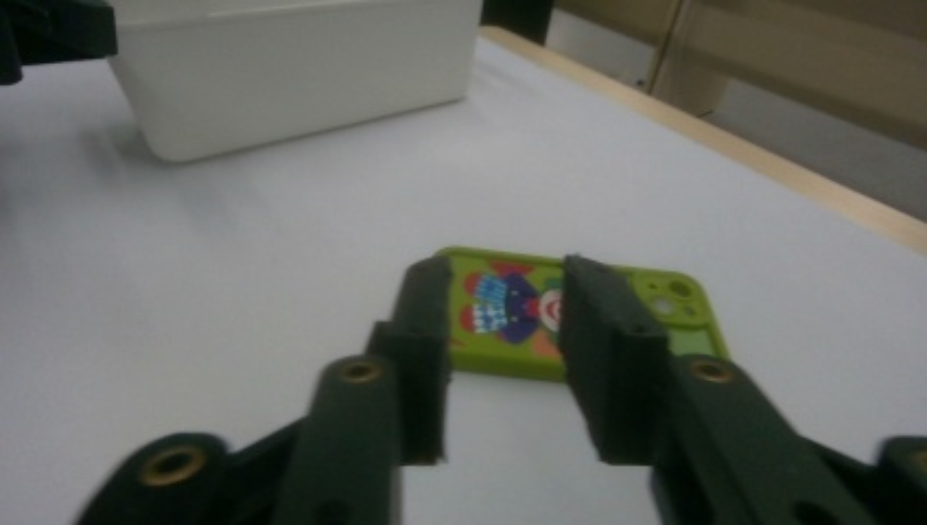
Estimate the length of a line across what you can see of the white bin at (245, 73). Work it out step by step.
Actual size ≈ 25.2 cm
Opposite edges: (119, 80), (466, 80)
Size in pixels = 466 - 119 = 347 px
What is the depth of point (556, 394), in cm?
21.7
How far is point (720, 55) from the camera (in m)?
1.530
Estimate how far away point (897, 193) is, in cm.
170.6
